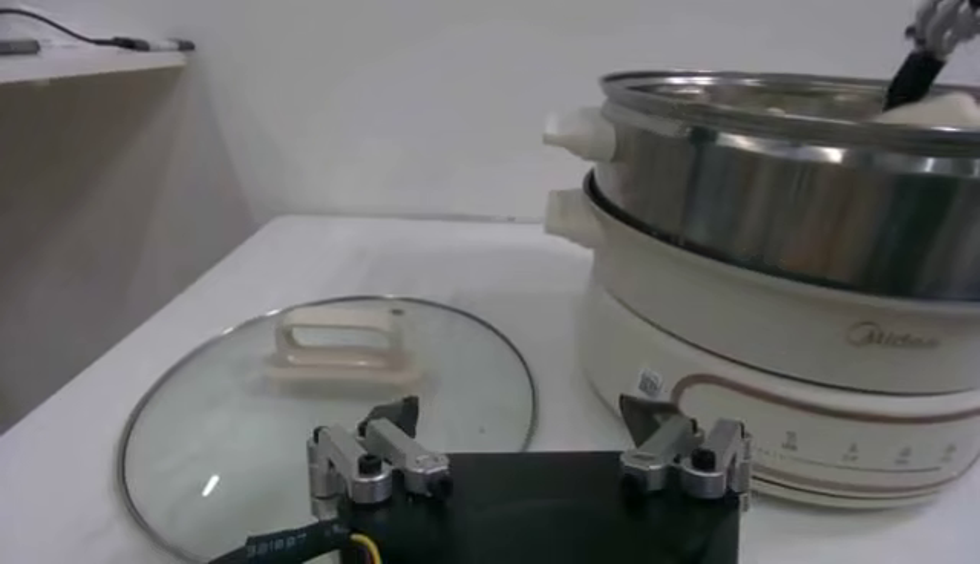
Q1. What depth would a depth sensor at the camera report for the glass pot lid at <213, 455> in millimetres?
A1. 328

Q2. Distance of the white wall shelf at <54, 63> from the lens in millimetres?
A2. 455

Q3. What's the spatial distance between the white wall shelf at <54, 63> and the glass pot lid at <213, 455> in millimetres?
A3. 401

